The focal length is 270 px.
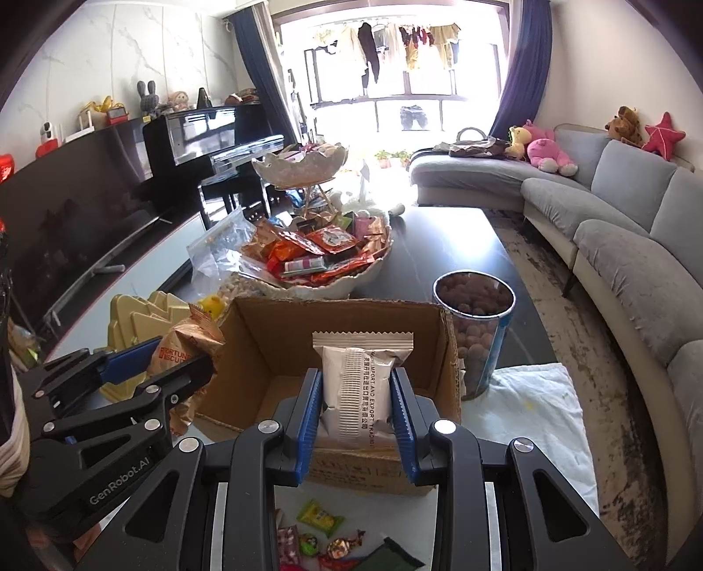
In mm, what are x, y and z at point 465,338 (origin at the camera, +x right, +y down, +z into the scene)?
(117, 39, 271)

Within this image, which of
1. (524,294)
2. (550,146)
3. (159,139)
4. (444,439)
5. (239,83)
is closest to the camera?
(444,439)

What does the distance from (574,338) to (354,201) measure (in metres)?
0.987

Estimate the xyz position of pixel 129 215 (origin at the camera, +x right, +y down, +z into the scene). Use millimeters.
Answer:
(-1466, -565, 1237)

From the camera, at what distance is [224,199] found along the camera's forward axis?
6.039ft

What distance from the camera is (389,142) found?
11.191 feet

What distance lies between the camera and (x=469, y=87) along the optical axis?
2387 millimetres

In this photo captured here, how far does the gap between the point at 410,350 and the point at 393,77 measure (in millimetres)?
3972

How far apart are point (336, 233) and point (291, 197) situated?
14.65 inches

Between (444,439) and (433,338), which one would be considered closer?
(444,439)

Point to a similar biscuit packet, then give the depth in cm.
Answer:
(357, 387), 10.6 cm

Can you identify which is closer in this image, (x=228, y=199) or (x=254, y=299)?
(x=254, y=299)

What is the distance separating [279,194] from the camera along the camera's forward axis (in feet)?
6.673

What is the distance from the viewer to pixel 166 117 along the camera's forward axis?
104.2cm

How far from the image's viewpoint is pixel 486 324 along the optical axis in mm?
247

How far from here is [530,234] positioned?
1516 mm

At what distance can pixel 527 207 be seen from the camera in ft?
4.511

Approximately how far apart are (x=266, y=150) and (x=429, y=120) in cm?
258.8
